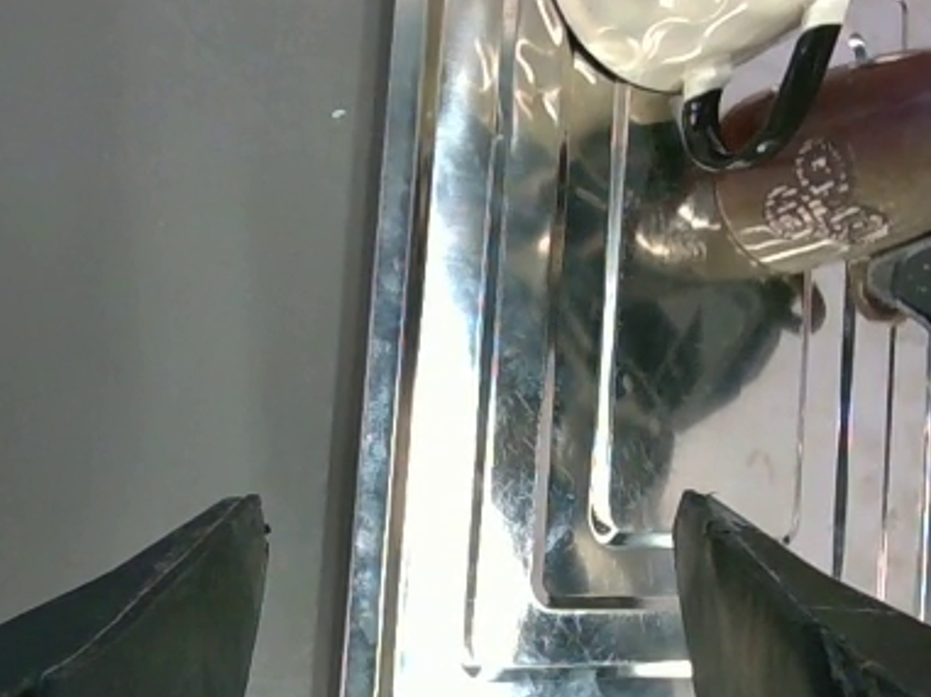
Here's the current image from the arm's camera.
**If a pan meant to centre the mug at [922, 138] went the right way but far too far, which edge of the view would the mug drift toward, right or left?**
left

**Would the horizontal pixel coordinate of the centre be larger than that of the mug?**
no

